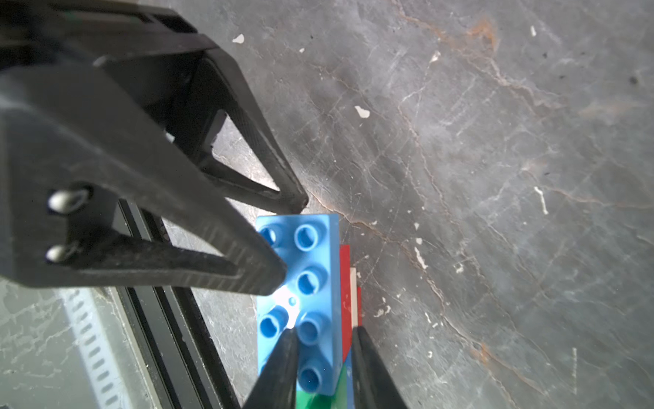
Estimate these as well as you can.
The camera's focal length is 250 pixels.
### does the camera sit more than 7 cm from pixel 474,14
Yes

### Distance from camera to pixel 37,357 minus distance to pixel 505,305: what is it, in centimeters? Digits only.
10.5

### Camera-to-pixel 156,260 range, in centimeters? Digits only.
8.4

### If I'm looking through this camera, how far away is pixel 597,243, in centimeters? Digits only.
13.7

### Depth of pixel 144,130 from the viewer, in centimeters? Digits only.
6.2

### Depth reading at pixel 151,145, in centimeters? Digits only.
6.2

